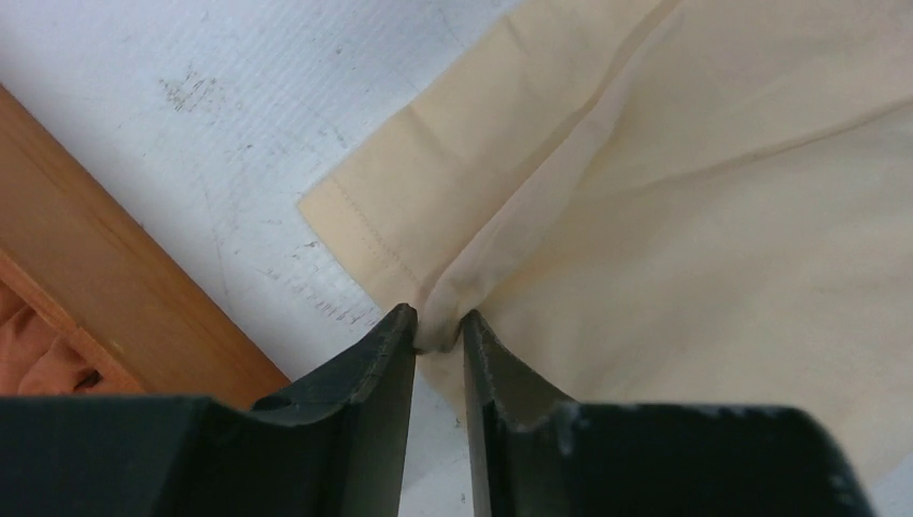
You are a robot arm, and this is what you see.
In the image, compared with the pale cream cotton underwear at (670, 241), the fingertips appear lower.
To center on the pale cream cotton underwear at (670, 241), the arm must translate right.
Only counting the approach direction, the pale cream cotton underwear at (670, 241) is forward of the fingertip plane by 17 mm.
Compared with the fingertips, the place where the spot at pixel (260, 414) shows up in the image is lower.
